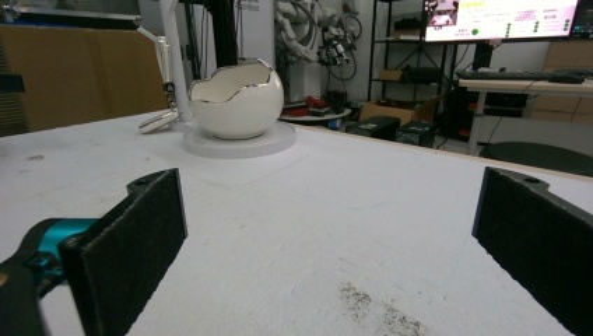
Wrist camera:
Please compute the straight-line distance between the surface at (262, 53) and the bowl at (235, 98). Report lengths in inches.
97.2
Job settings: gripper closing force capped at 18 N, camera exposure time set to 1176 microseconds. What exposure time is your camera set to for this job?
1176 microseconds
How far from the camera would you say the surface at (479, 272) is? Report lengths in inches.
7.4
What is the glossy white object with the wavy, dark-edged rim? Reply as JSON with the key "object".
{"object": "bowl"}
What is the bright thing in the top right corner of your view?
A lit display screen
Guess how far the bowl at (235, 98) is from the lens. Report lengths in inches.
14.9
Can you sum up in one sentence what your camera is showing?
Two black gripper jaws reach over a scuffed white tabletop with a white, jagged-rimmed bowl toward the back, in a cluttered workshop or lab with shelves, boxes and a lit screen.
